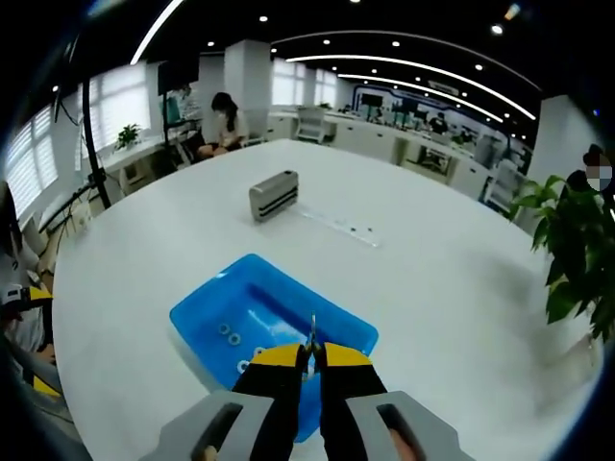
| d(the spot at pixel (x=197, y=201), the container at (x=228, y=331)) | 35 centimetres |
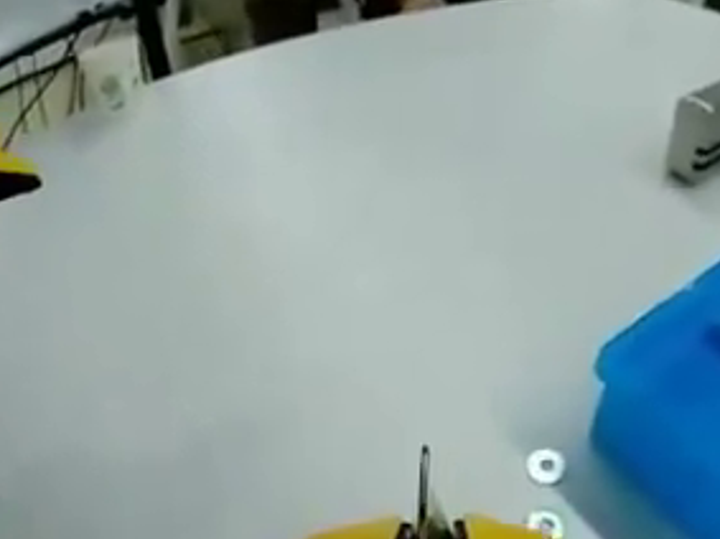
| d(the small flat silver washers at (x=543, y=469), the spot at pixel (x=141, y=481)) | 18 centimetres |
